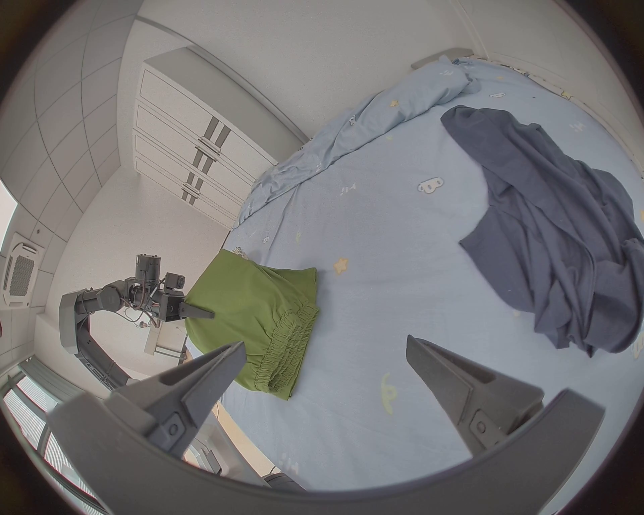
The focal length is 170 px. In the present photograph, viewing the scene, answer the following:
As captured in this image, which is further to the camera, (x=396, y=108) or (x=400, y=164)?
(x=396, y=108)

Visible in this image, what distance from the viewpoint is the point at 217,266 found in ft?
0.964

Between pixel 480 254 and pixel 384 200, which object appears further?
pixel 384 200

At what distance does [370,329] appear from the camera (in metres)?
0.244

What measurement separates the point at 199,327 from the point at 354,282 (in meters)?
0.303

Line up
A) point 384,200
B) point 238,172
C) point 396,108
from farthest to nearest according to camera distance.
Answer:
point 238,172
point 396,108
point 384,200

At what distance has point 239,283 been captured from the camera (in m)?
0.285

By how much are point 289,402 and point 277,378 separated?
5.8cm

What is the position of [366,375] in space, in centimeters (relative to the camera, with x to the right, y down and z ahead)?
(6.4, 16.4, 21.2)

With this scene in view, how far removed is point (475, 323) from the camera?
0.154 m

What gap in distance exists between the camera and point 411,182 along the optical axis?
1.051 ft

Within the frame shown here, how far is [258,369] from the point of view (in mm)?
248

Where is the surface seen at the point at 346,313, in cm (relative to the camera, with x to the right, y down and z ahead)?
(4.3, 9.4, 28.7)

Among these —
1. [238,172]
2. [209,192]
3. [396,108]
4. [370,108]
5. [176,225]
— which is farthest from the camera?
[176,225]

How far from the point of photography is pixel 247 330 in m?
0.266

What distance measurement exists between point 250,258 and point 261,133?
114.8 cm

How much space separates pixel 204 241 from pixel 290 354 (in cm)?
267.8

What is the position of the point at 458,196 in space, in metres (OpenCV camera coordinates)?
(0.231, -0.104, 0.236)

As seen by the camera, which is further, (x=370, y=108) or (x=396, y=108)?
(x=370, y=108)

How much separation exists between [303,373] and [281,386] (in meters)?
0.045

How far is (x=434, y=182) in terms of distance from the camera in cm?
28.1

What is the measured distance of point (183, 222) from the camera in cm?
207.6

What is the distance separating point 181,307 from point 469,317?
1.509 ft
